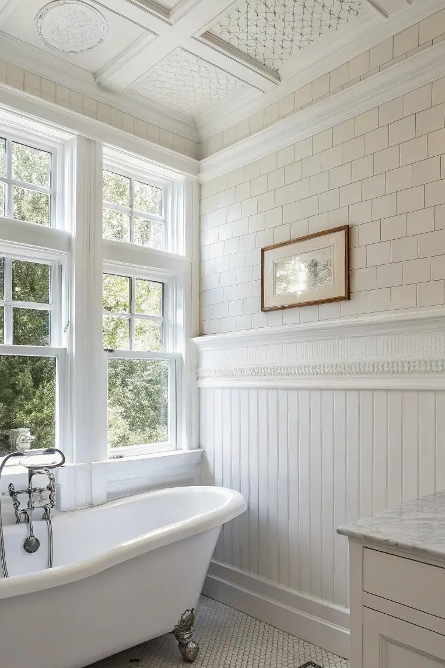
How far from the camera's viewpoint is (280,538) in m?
2.85

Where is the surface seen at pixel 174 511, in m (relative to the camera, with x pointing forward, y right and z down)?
(2.97, -0.26, 0.99)

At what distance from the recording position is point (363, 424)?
2.46 metres

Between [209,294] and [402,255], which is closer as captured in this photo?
[402,255]

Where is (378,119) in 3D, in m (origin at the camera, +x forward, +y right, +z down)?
(2.52, 0.74, -1.01)

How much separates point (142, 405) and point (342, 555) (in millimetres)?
1477

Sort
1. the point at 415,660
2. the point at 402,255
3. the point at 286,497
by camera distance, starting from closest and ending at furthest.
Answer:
1. the point at 415,660
2. the point at 402,255
3. the point at 286,497

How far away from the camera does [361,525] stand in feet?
4.96

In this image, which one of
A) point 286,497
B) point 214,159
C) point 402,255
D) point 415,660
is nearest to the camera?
point 415,660

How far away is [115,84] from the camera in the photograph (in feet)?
10.3

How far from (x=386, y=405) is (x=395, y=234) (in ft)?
2.55

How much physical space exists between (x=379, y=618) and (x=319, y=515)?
122cm

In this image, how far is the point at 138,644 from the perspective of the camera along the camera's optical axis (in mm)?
2436

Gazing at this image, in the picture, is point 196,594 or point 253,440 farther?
point 253,440

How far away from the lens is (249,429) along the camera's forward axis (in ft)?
10.1

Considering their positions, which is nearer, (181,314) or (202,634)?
(202,634)

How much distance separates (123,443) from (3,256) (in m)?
1.23

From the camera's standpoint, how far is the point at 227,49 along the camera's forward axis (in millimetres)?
2752

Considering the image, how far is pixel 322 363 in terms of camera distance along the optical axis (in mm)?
2678

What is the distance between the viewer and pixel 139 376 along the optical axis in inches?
131

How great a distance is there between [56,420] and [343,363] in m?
1.58

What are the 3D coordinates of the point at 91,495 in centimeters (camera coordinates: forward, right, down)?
(294, -71, 88)

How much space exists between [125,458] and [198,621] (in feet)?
3.17
